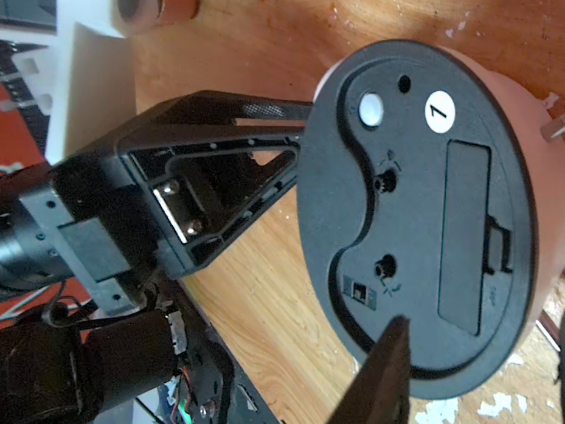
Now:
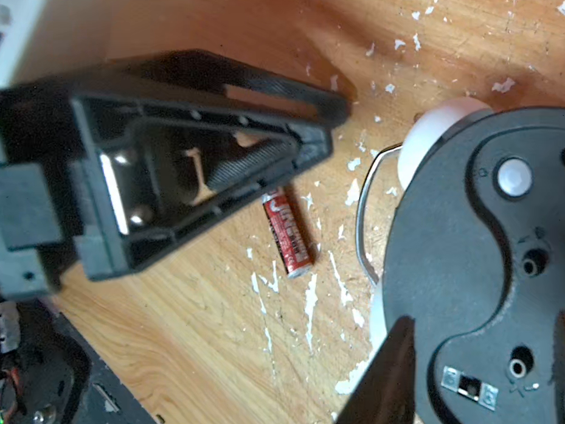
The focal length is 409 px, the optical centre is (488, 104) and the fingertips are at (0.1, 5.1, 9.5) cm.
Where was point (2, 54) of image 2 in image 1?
[53, 132]
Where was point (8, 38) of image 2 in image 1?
[53, 118]
